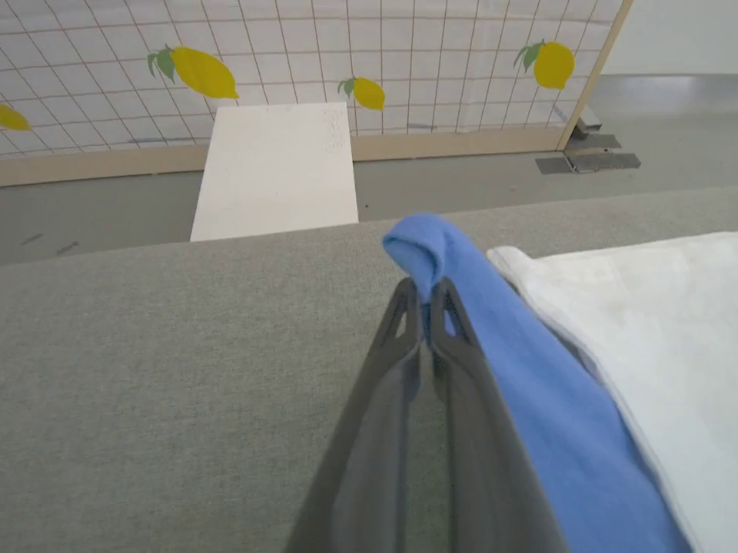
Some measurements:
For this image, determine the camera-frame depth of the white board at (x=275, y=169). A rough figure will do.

About 57 cm.

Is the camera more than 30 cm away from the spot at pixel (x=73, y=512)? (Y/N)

N.

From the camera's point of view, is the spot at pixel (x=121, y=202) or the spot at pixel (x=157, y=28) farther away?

The spot at pixel (x=121, y=202).

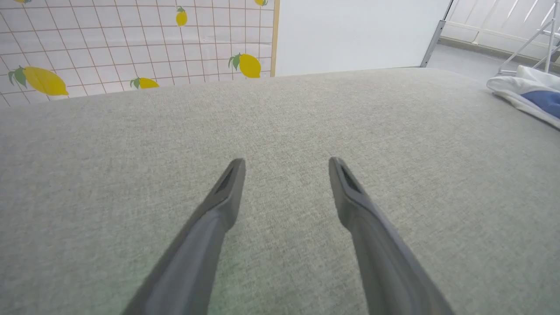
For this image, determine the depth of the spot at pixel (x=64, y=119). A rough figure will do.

About 18 cm.

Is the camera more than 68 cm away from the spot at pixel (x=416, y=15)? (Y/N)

Y.

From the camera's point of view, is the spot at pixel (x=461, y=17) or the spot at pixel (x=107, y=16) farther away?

The spot at pixel (x=461, y=17).

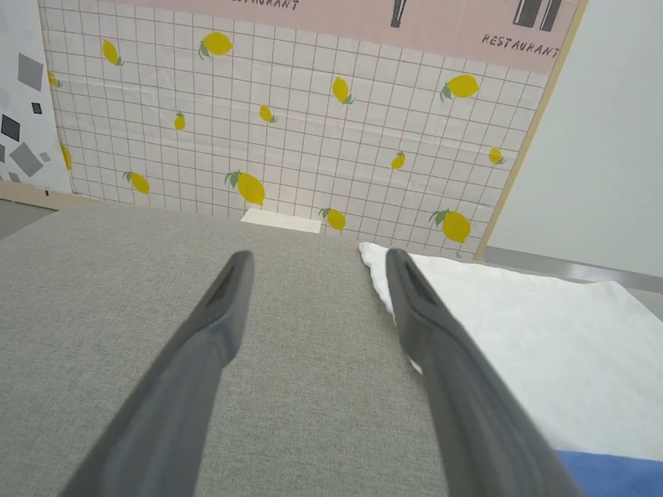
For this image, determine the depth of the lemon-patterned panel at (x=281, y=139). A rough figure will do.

About 87 cm.

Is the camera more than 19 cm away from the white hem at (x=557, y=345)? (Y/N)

Y.

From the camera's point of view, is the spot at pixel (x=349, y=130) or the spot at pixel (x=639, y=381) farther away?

The spot at pixel (x=349, y=130).

